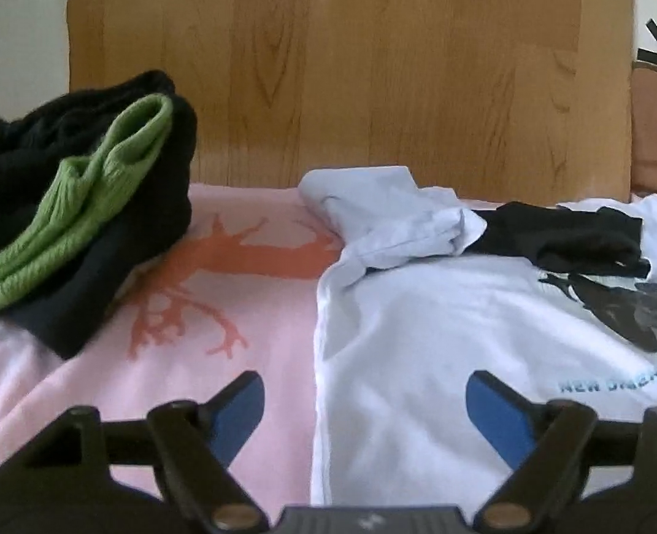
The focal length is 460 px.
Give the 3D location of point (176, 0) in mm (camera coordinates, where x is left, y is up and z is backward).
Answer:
(191, 321, -468)

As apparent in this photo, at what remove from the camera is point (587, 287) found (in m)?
0.301

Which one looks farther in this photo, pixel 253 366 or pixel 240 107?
pixel 240 107

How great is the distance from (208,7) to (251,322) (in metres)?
0.423

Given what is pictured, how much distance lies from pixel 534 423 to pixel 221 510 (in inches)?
2.74

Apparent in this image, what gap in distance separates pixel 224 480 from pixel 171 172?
0.208m

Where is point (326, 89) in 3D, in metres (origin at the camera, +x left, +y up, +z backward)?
(0.005, 0.212, -0.520)

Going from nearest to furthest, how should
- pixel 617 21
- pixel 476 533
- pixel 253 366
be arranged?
pixel 476 533 → pixel 253 366 → pixel 617 21

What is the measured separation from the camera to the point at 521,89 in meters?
0.509

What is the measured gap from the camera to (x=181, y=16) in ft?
1.566

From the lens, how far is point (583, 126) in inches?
20.33

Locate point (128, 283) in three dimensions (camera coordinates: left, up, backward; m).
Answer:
(0.125, -0.010, -0.267)

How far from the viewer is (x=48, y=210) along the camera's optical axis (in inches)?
7.98

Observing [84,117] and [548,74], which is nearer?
[84,117]

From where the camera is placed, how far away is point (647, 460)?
0.201 ft

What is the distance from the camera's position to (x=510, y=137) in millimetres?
533

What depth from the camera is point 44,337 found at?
194 millimetres

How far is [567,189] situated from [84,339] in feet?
1.896

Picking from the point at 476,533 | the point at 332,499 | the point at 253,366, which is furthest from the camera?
the point at 253,366

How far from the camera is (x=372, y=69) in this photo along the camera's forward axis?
510mm

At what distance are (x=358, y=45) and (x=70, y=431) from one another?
1.709 feet

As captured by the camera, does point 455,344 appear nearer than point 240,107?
Yes

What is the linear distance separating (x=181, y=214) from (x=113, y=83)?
304 mm
